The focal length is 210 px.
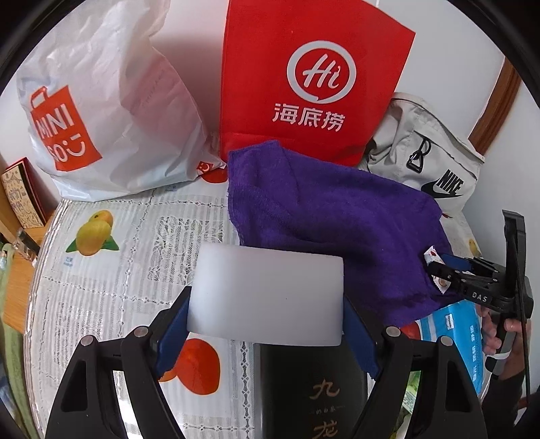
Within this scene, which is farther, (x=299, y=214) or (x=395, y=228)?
(x=395, y=228)

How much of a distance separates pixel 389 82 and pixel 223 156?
0.852 ft

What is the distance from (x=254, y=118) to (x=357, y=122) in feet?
0.470

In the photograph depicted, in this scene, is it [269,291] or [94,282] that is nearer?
[269,291]

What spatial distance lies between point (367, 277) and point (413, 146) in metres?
0.241

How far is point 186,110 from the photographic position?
0.192m

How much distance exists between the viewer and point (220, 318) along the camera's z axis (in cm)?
9.5

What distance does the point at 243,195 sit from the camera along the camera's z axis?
198 mm

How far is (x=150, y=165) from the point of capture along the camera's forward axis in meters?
0.194

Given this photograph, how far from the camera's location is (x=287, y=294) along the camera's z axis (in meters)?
0.102

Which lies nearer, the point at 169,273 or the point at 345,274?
the point at 169,273

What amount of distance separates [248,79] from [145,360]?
0.257m

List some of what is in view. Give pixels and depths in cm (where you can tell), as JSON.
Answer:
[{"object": "purple towel", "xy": [330, 208], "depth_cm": 26.5}, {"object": "white Miniso bag", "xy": [101, 101]}, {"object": "fruit-print tablecloth", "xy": [135, 269], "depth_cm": 18.4}, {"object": "dark box", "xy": [314, 387], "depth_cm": 10.4}, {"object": "packet", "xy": [433, 256], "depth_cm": 22.7}, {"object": "red paper bag", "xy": [311, 77], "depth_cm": 18.4}]

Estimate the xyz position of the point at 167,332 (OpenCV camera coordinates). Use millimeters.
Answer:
(-41, 41, 72)

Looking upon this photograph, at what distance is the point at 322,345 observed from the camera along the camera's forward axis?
93mm

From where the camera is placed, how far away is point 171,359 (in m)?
0.070

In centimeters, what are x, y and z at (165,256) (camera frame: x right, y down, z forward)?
(-10.6, 2.3, 19.9)

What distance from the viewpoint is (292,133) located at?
0.830ft
